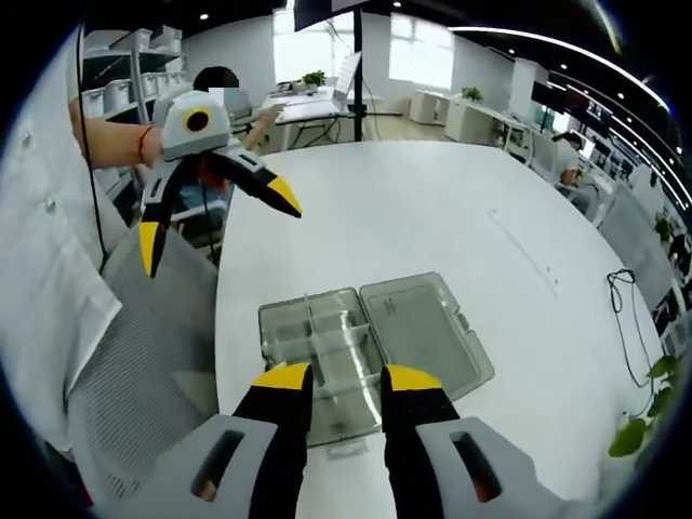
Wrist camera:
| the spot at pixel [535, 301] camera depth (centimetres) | 28.9 |
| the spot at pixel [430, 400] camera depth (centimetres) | 7.2 |
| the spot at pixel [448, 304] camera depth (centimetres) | 26.6 |
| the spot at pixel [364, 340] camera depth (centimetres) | 24.9 |
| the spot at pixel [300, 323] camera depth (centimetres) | 27.5 |
